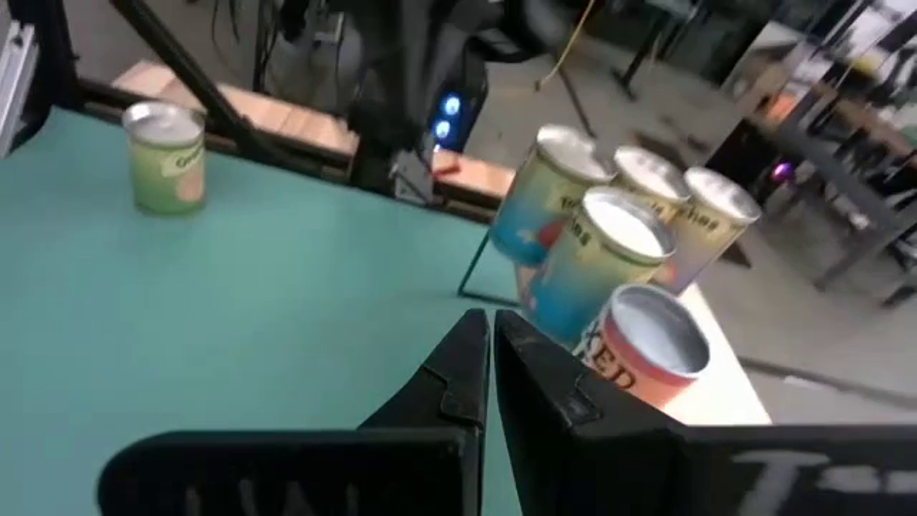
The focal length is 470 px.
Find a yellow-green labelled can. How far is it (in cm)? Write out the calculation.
Position in the image: (651, 178)
Edge pixels: (614, 154), (683, 203)
Span in pixels = sqrt((683 - 614)^2 + (203 - 154)^2) = 85 px
Actual span: about 6.4 cm
Distance = focal length * actual span / span in pixels = 470 * 6.4 / 85 = 35.4 cm
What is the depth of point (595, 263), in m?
0.292
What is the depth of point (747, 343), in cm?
210.2
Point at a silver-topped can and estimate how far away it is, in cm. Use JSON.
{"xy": [721, 212], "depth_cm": 36.5}
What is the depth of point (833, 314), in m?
2.533
